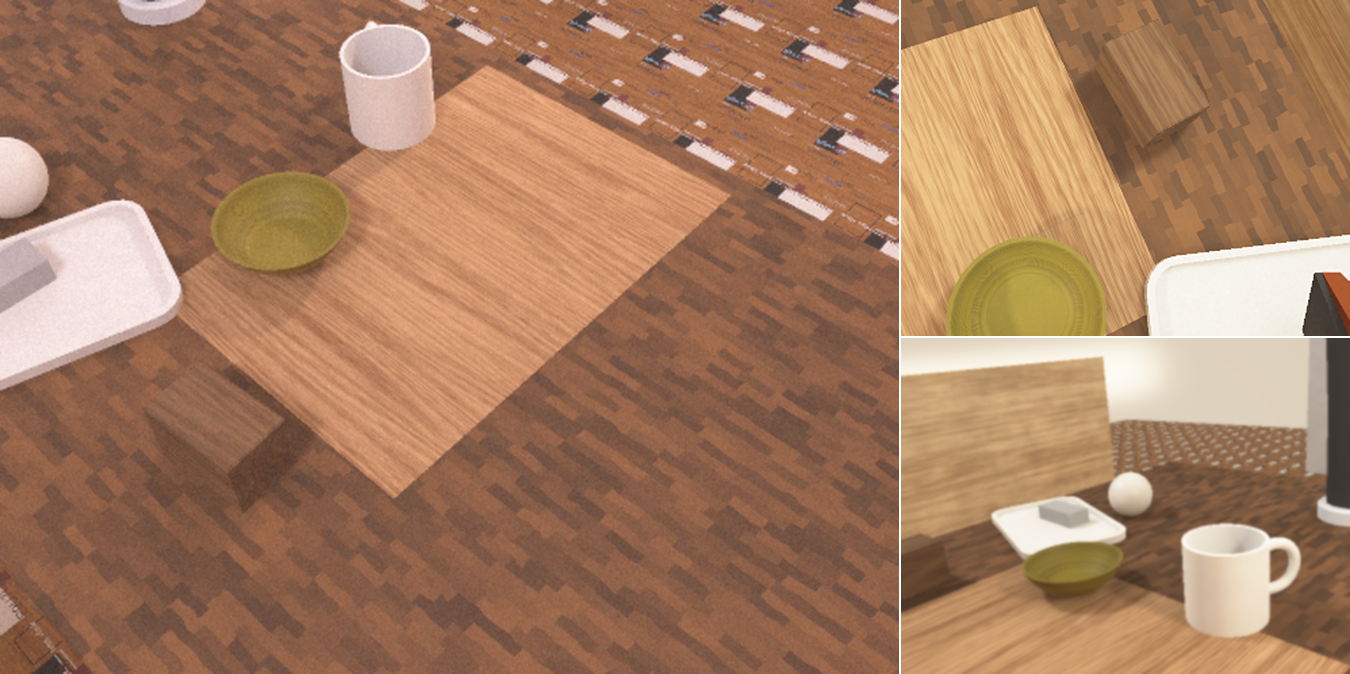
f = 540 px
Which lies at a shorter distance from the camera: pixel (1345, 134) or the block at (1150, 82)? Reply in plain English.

It looks like the block at (1150, 82) is nearer.

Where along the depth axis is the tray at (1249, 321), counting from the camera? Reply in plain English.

Depth: 442 millimeters.

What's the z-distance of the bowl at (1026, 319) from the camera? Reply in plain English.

Around 410 millimeters.

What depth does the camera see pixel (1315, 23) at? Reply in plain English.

752 millimeters or so.

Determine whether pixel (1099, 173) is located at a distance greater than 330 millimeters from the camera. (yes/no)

Yes.

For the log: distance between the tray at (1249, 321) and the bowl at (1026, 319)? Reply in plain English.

177 millimeters

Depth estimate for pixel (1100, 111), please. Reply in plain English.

It's about 457 millimeters away.

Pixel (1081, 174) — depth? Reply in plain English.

That's 442 millimeters.

